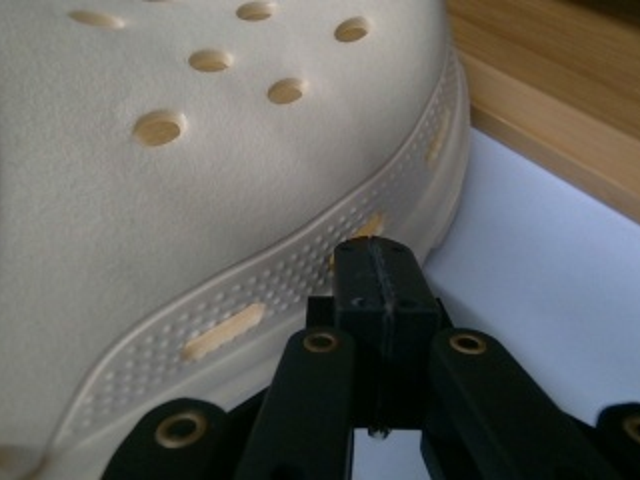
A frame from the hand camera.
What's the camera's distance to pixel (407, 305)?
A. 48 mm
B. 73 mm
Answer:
B
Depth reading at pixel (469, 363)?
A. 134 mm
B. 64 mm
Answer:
B
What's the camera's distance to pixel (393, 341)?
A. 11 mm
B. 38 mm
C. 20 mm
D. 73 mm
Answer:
D
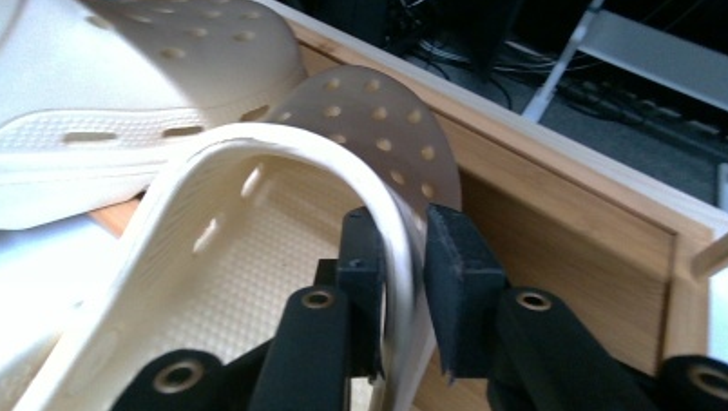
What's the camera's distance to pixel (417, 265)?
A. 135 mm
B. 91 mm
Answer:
B
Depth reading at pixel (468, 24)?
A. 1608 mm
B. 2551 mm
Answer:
A
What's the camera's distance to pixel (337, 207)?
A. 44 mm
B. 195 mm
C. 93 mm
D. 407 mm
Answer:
B
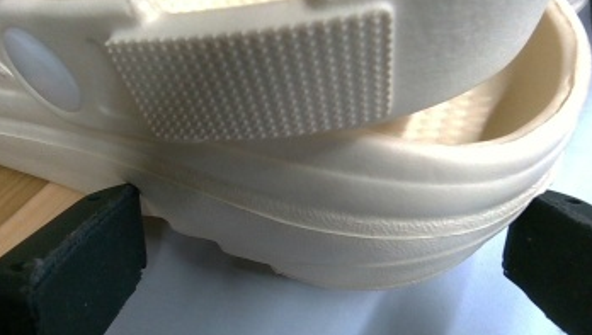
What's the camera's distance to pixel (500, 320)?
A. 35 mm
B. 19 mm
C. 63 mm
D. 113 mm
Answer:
D
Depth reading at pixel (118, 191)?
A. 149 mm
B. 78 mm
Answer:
B
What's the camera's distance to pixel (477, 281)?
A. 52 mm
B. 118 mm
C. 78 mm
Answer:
B
